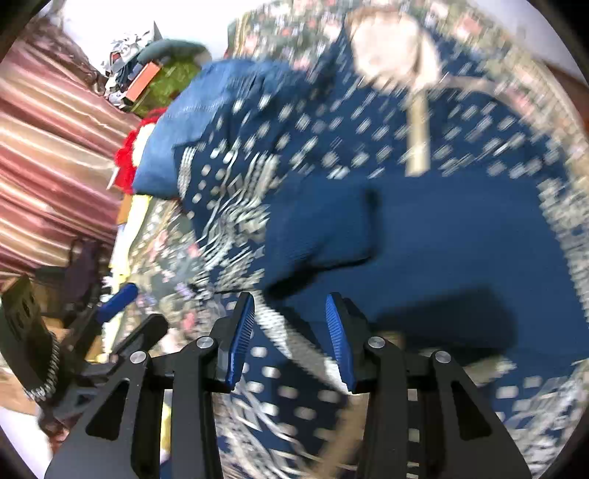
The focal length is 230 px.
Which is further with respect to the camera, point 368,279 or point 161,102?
point 161,102

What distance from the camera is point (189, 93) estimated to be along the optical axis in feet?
0.947

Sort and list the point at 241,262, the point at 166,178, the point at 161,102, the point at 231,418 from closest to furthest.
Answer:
1. the point at 231,418
2. the point at 241,262
3. the point at 166,178
4. the point at 161,102

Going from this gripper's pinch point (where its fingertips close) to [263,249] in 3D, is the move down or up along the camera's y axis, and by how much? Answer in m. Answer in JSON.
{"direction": "up", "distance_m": 0.031}

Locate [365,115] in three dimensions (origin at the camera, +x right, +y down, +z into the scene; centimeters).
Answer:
(7.9, -12.9, 19.5)

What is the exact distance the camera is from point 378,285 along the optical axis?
5.14 inches

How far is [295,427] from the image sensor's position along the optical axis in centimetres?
10.2

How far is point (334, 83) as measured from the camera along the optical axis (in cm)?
21.9

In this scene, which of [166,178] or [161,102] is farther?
[161,102]

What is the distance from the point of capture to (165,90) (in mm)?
1086

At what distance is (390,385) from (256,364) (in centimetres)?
10.7

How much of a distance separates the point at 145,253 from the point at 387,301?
14.29 inches

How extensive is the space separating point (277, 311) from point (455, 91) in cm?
25.5

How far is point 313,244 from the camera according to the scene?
152 millimetres

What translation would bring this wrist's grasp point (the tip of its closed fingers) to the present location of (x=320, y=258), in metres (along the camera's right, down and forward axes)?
(0.021, -0.026, 0.022)

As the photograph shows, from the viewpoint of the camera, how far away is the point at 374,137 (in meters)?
0.189

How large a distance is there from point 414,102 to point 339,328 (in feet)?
0.674

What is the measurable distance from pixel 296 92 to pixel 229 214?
14.9cm

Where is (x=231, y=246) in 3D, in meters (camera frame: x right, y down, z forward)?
(-0.054, 0.003, 0.215)

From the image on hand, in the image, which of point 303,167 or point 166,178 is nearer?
point 303,167

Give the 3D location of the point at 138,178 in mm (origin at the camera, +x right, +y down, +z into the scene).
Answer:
(-215, -94, 267)

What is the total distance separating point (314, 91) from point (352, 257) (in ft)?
0.645

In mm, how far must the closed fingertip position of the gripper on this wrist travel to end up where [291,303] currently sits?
30

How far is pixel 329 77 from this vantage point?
8.79 inches

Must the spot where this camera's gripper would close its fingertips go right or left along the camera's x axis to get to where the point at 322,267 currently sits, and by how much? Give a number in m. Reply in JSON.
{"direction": "right", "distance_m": 0.022}

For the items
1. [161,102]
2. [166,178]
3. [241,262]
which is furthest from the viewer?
[161,102]

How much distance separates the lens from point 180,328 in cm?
26.7
